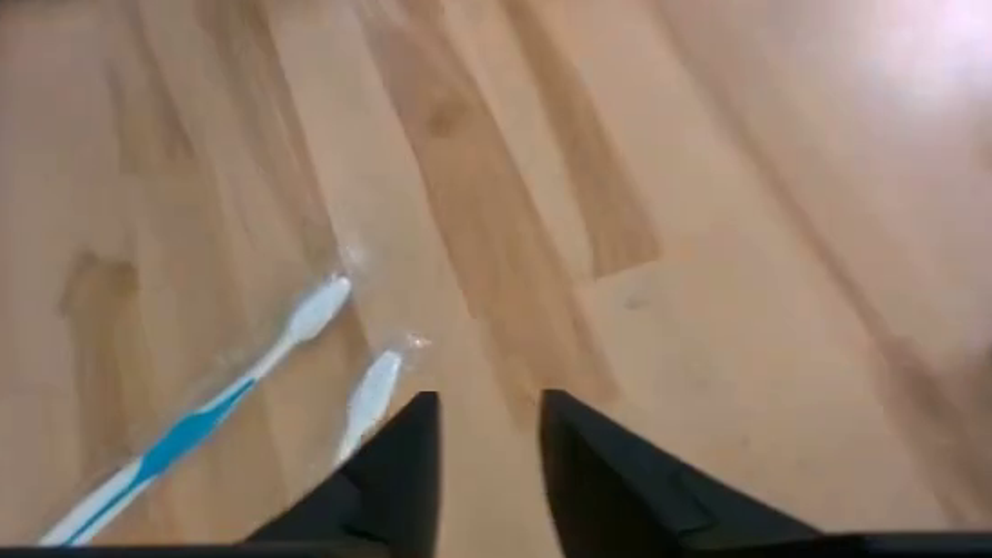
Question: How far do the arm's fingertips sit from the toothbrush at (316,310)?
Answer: 14.6 centimetres, roughly.

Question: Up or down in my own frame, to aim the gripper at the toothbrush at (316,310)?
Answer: Shift down.

